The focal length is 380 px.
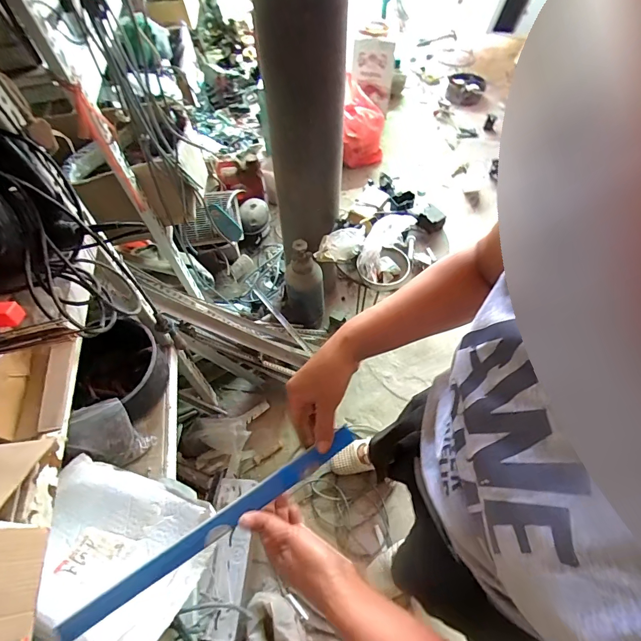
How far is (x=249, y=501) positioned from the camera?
16.63 inches

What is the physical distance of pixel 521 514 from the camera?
0.229m

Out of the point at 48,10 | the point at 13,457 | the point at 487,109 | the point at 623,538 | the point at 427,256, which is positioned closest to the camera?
the point at 623,538

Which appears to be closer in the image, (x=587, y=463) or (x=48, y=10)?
(x=587, y=463)

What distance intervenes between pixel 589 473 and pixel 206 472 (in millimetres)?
1202

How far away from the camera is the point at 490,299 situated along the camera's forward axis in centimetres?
30.2

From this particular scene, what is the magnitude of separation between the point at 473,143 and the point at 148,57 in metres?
1.836

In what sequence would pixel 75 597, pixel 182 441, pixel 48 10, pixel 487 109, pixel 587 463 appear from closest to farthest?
pixel 587 463 → pixel 75 597 → pixel 48 10 → pixel 182 441 → pixel 487 109

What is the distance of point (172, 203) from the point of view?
1065mm

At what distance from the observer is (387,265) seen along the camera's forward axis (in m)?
1.117

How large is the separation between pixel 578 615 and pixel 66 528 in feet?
2.344

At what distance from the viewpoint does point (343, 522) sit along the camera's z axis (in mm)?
1196

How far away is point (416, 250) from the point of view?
123.5cm

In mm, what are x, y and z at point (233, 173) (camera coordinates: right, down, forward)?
(-384, -650, 1688)

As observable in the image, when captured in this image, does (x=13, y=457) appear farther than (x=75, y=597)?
No

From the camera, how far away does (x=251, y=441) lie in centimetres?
131.5

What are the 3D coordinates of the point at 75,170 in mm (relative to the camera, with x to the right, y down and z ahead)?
(-669, -409, 1044)

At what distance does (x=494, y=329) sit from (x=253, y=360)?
1.072m

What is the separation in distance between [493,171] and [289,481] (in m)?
2.102

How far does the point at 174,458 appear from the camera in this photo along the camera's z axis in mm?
1218

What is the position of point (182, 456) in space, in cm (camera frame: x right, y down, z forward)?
(-44.7, 44.0, 123.8)

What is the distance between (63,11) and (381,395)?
1295 mm
